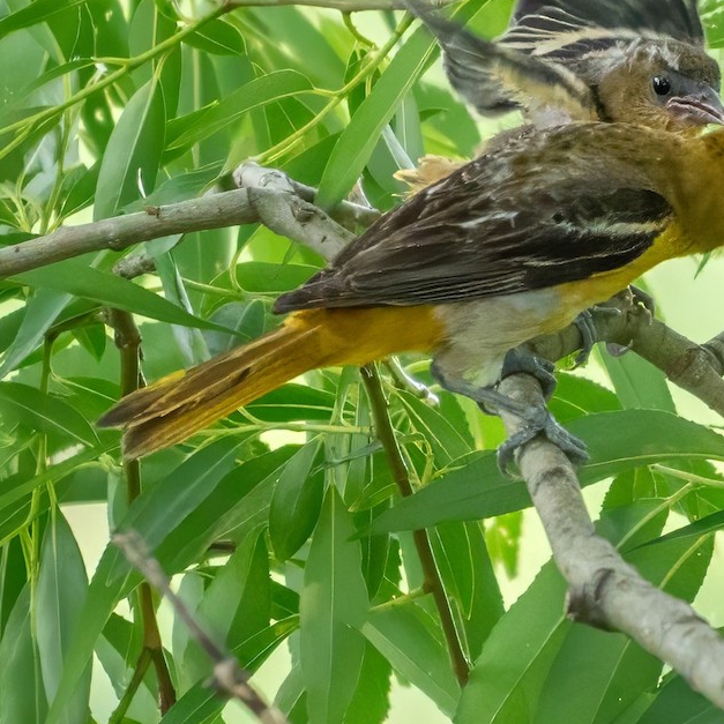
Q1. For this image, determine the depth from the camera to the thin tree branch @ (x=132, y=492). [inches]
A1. 21.1 in

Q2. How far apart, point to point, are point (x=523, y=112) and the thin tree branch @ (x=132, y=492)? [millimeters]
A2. 164 mm

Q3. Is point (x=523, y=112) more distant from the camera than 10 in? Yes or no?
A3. yes

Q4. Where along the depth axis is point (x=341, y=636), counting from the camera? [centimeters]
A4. 48.9 cm

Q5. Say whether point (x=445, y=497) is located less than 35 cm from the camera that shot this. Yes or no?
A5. no

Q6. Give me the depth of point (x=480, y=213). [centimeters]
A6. 54.6 cm

